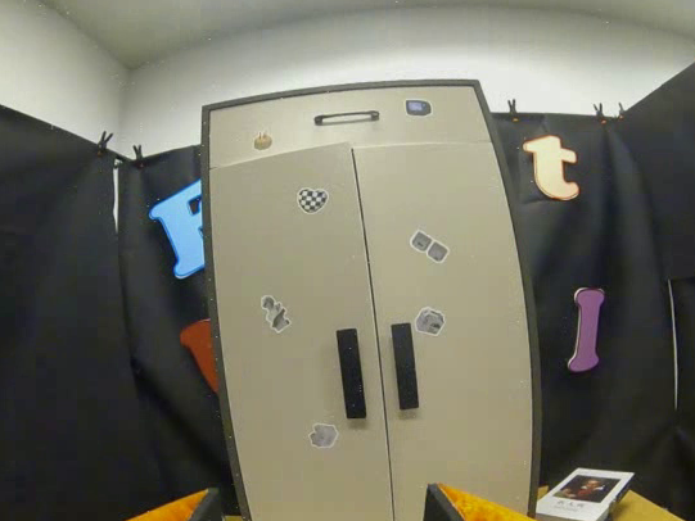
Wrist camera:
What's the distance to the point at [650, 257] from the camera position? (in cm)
106.9 cm
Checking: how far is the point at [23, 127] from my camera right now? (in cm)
78.8 cm
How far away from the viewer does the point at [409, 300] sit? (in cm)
58.6 cm
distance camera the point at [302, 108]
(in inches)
26.6 in
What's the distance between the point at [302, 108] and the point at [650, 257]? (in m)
1.141 m
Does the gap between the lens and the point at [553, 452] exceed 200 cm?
no
